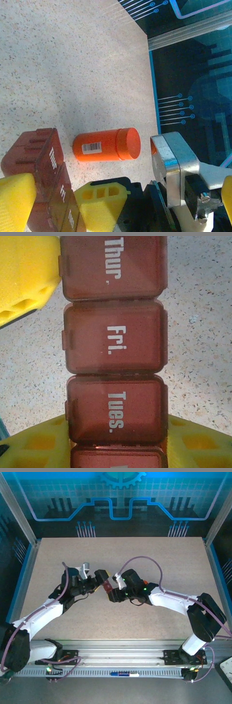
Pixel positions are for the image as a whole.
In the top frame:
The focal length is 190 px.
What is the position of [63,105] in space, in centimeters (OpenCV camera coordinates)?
(-9.1, -1.9, 33.2)

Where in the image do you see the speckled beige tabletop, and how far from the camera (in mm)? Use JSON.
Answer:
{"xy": [43, 58], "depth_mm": 310}

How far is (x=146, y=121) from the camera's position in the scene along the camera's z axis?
64.8 cm

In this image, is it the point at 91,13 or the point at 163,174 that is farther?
the point at 91,13

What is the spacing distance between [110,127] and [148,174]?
0.248 m

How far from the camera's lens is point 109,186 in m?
0.176

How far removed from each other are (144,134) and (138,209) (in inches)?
17.69

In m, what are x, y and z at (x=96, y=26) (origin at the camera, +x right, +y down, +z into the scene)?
(-0.047, -0.219, 0.464)

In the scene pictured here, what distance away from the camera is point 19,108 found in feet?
0.863

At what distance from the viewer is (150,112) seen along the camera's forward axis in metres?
0.694

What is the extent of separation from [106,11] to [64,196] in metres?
0.514

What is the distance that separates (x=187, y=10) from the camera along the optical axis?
655 mm

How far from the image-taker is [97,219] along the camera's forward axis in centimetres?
17.3

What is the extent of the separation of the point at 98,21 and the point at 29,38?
0.234 metres

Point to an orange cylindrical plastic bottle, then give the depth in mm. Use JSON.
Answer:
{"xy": [106, 144], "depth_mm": 297}

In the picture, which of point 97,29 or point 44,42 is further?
point 97,29

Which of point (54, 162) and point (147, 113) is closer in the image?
point (54, 162)

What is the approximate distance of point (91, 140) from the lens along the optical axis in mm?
317

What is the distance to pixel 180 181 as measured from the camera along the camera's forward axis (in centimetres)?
11.6
